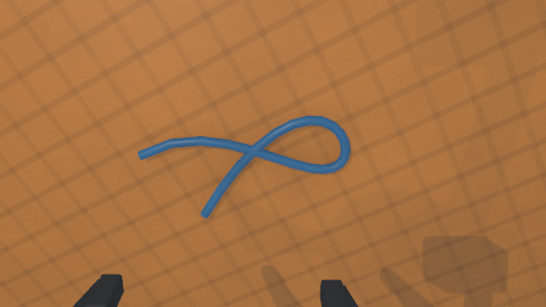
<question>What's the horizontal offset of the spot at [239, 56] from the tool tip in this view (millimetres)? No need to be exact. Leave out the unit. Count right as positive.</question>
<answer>2</answer>
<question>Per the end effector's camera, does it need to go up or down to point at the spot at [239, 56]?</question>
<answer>up</answer>
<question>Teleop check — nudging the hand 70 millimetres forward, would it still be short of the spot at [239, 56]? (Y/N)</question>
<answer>Y</answer>
